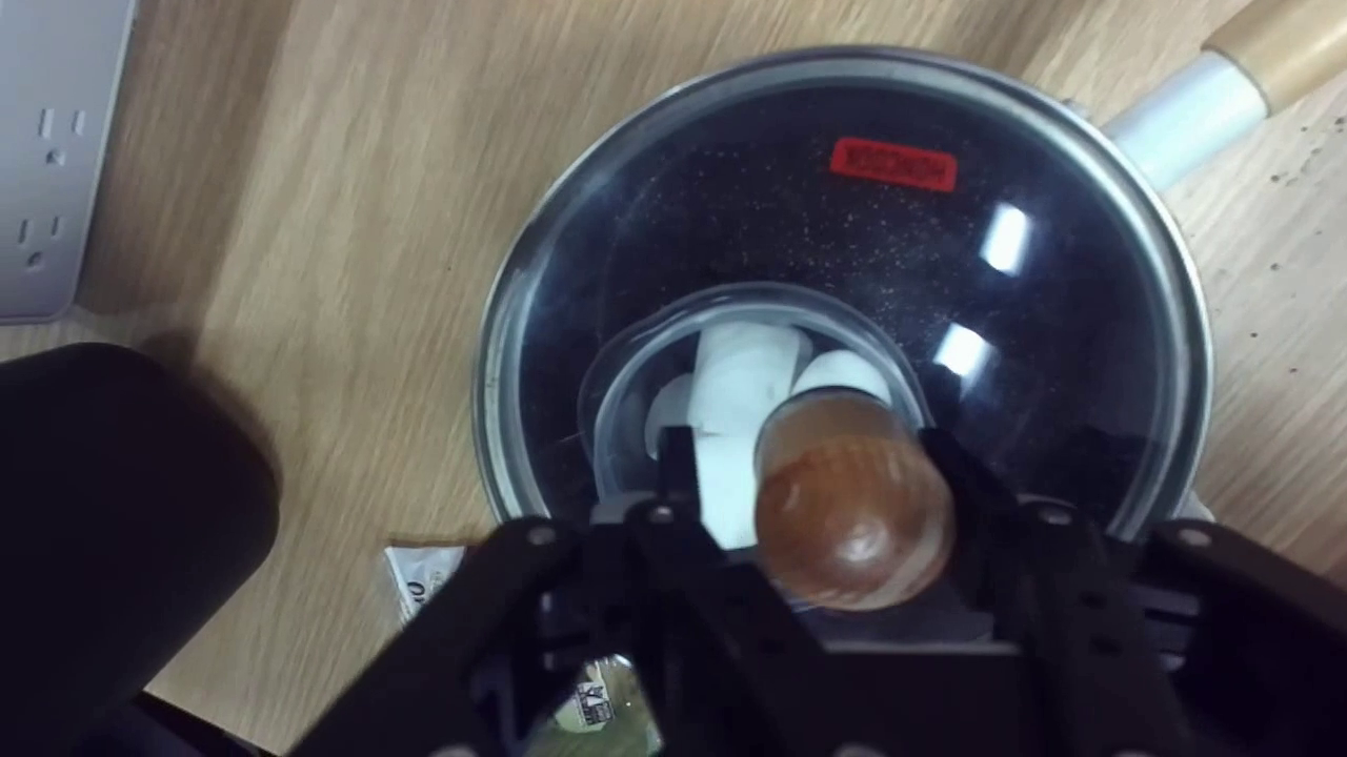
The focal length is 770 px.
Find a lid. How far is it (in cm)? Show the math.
Position in the image: (877, 177)
Edge pixels: (500, 277), (1199, 297)
Span in the image = sqrt((1199 - 500)^2 + (297 - 277)^2) = 699 px
Physical span ≈ 15.8 cm
Depth = focal length * physical span / span in the image = 770 * 15.8 / 699 = 17.4 cm
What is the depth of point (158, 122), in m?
0.267
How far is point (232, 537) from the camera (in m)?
0.269
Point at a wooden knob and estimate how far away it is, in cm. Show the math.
Position in the image: (853, 516)
Edge pixels: (757, 499), (950, 499)
Span in the image = 950 - 757 = 193 px
Physical span ≈ 3.5 cm
Depth = focal length * physical span / span in the image = 770 * 3.5 / 193 = 14.0 cm
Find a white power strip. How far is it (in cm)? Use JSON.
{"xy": [63, 35], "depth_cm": 23.3}
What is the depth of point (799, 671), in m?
0.082
